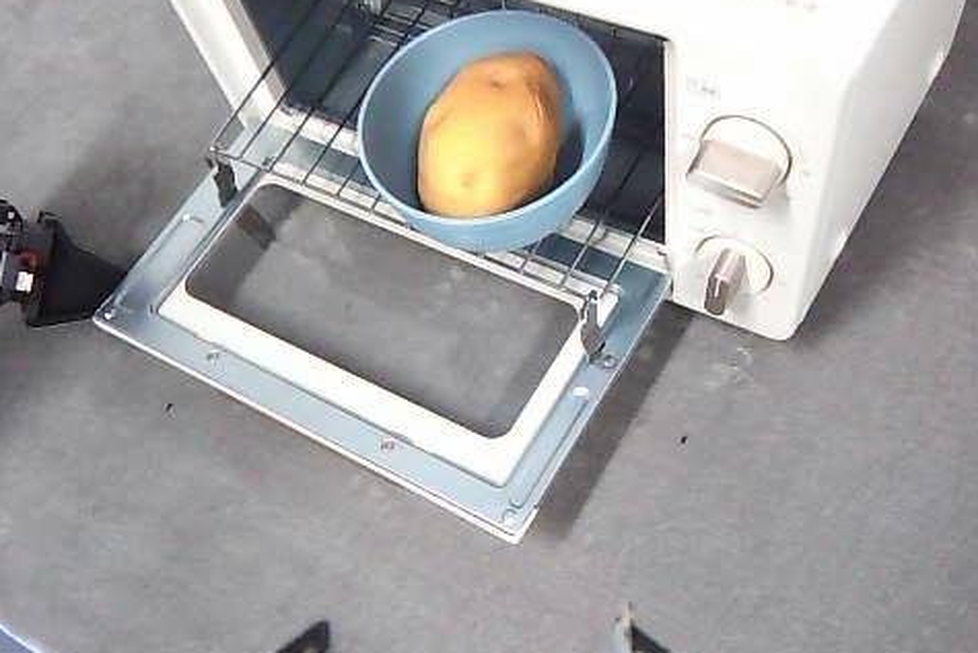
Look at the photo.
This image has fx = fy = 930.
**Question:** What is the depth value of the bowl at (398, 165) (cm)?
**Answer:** 45.9 centimetres

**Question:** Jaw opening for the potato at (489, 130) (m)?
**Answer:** 0.064 metres

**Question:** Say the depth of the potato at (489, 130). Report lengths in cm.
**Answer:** 41.3 centimetres

